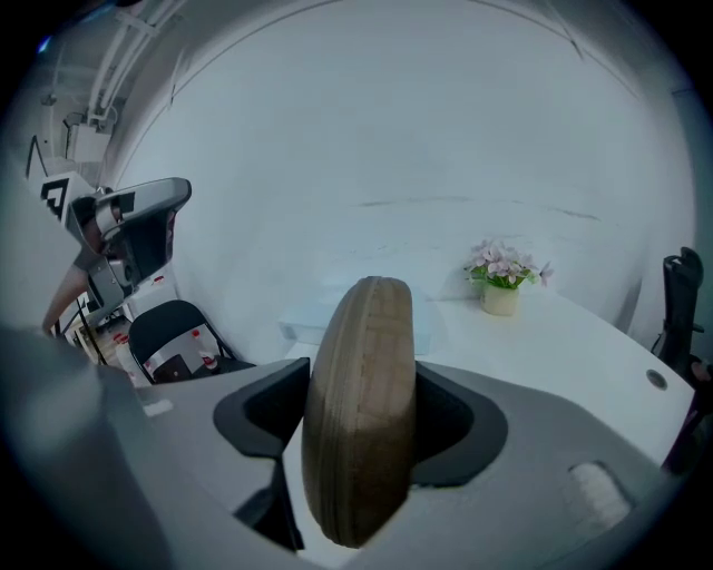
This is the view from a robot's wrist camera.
- Need the closer of the case seen at <362, 412> and point <475, 189> to the camera.
= case seen at <362, 412>
- I'd like the distance from the camera to point <237, 163>. [centimeters] Round it. Digits only.
= 47
- quick q: point <383, 180> under 100 cm from the cam? (Y/N)
= Y
- Distance of point <328, 161> from the lens? [centimeters] Round it. Digits only.
= 44
- Estimate how far from the lens point <431, 248> is. [centimeters] Round it. Digits only.
= 46
- Tell me the distance from the camera to point <338, 426>. [centimeters] Round it. Digits only.
= 5
- Depth reading at point <437, 228>? [centimeters] Round it. Digits only.
= 45
